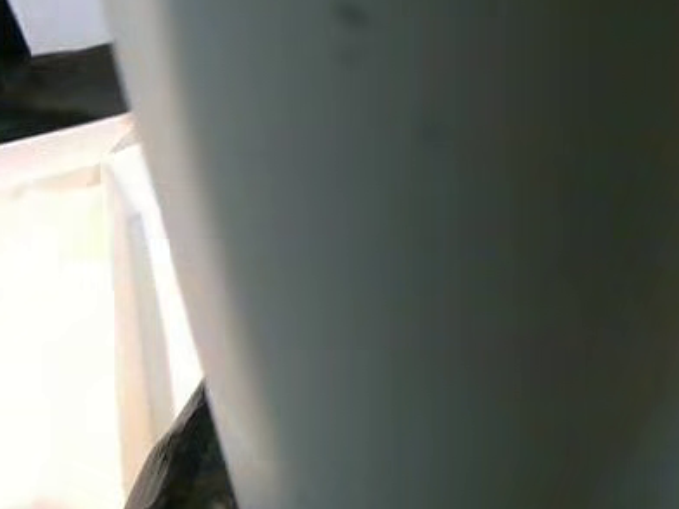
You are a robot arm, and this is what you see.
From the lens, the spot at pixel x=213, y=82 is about 5.0 cm away.
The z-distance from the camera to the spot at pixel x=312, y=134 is 4.7 cm.
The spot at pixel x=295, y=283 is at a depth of 5.3 cm.
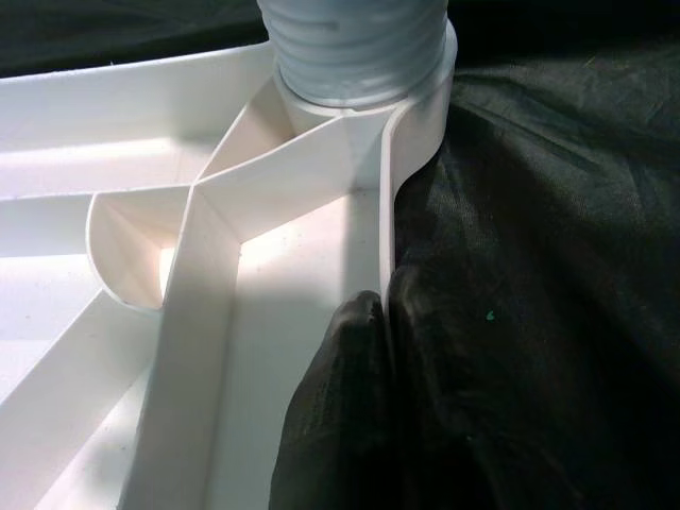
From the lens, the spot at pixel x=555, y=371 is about 11.0 cm away.
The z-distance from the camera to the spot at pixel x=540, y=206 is 13.5 cm.
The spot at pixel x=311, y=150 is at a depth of 13.3 cm.
